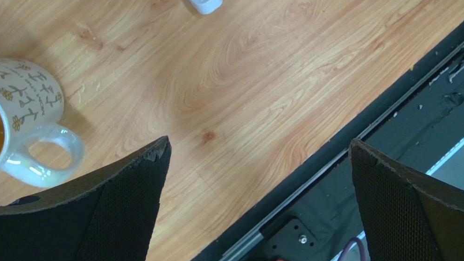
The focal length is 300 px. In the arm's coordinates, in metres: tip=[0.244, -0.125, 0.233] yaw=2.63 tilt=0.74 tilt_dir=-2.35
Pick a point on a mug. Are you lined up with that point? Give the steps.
Mug: at (10, 94)
Spot straight below the gripper: (216, 91)
Error right in the picture ≈ -0.164 m
Error up in the picture ≈ 0.013 m
Picture right, in the arm's axes = (cos(yaw), sin(yaw)) = (cos(2.63), sin(2.63)) = (-0.872, 0.490)
Picture up, in the arm's axes = (-sin(yaw), cos(yaw)) = (-0.490, -0.872)
Move = error right × picture right + error up × picture up = -0.164 × (-0.872, 0.490) + 0.013 × (-0.490, -0.872) = (0.137, -0.092) m
New position = tip + move = (0.244, -0.125) + (0.137, -0.092) = (0.381, -0.217) m
Length of the move = √(0.137² + (-0.092)²) = 0.165 m
Lined up (within 0.02 m)? 0.165 ≥ 0.02, so no
